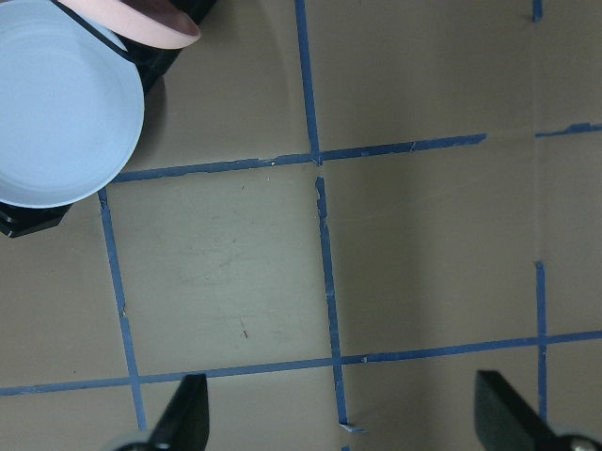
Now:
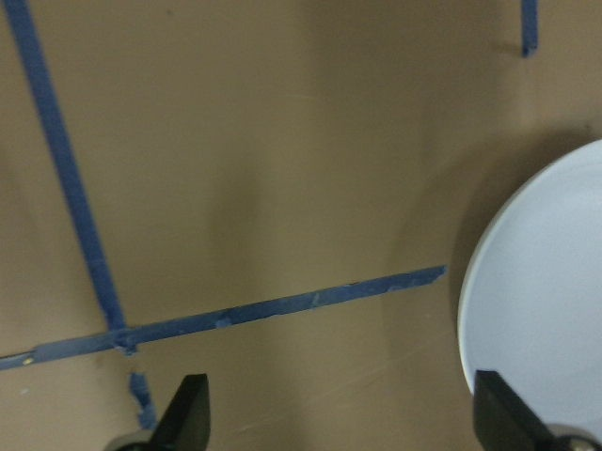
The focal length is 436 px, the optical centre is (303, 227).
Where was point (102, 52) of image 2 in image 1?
[288, 19]
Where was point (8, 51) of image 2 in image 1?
[246, 20]
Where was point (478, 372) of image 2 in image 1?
on the gripper
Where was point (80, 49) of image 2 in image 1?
[278, 18]
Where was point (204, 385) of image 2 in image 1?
on the gripper
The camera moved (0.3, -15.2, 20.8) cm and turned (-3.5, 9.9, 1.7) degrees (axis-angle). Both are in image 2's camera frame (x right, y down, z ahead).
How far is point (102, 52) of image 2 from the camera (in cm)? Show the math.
In image 1: (288, 19)
Lens distortion: small
Corrected for the turn = (288, 19) rotated by (3.5, -9.9, -1.7) degrees = (203, -18)
Shift in x = 203 - 102 = 101 px
Pixels from centre = 203 - 303 = -100 px
Depth = (focal length * move right - pixels from centre * move ahead) / shift = (436 * 0.3 - (-100) * 20.8) / 101 = (130.8 - (-2080)) / 101 = 2210.8 / 101 = 21.9 cm
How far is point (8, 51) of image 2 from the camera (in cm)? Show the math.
In image 1: (246, 20)
Lens distortion: small
Corrected for the turn = (246, 20) rotated by (3.5, -9.9, -1.7) degrees = (156, -20)
Shift in x = 156 - 8 = 148 px
Pixels from centre = 156 - 303 = -147 px
Depth = (focal length * move right - pixels from centre * move ahead) / shift = (436 * 0.3 - (-147) * 20.8) / 148 = (130.8 - (-3057.6)) / 148 = 3188.4 / 148 = 21.5 cm
